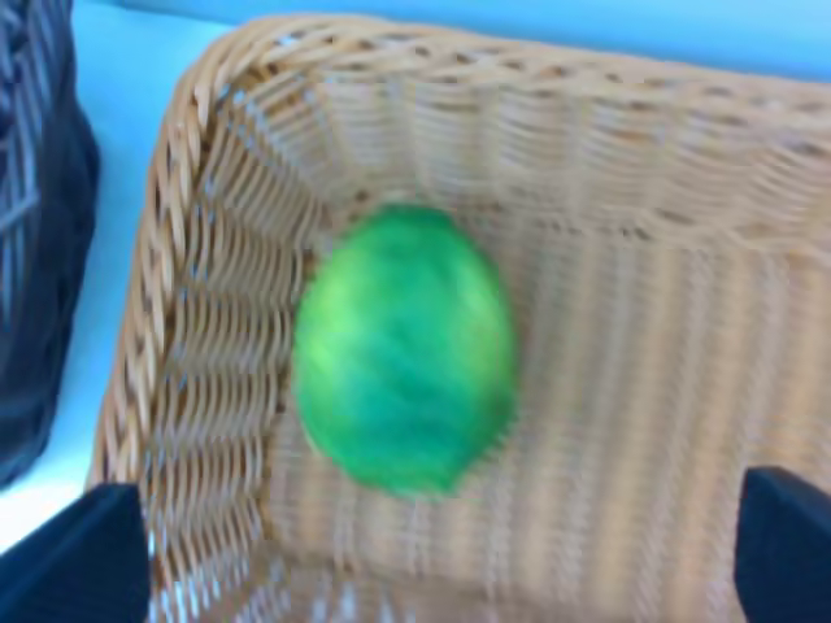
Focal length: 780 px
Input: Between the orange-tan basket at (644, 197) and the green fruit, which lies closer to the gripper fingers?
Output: green fruit
